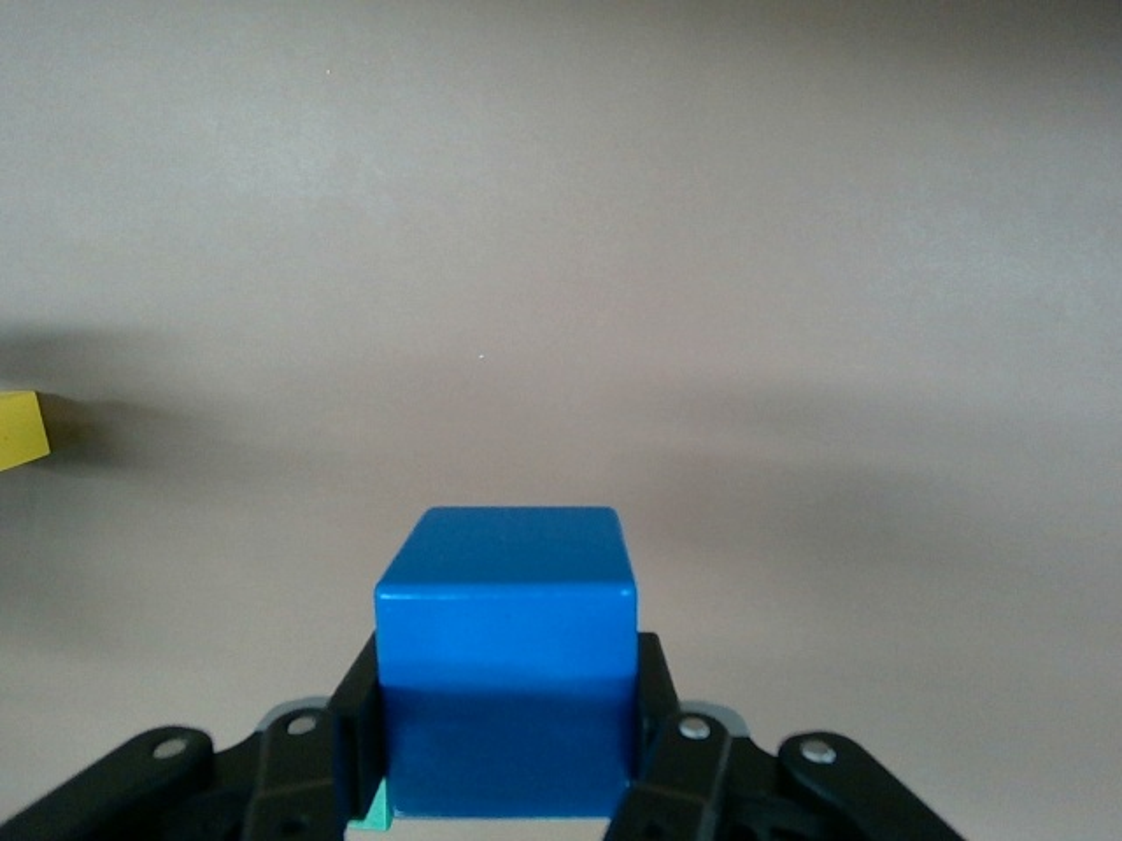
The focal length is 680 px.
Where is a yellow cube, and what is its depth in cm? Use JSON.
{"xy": [25, 442], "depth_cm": 49.5}
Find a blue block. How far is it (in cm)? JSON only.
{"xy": [504, 605], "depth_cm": 12.4}
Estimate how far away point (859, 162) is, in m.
0.451
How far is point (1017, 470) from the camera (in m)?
0.497
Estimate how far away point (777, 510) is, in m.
0.509
